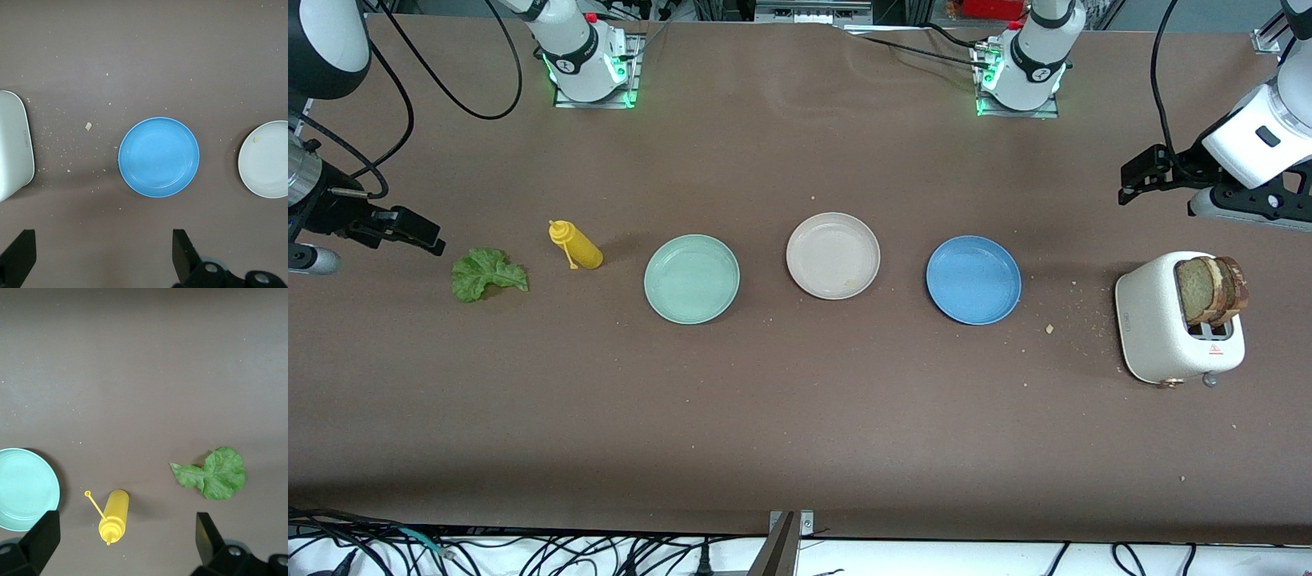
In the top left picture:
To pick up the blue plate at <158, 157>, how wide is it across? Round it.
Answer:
20 centimeters
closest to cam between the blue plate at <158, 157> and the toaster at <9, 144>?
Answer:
The toaster
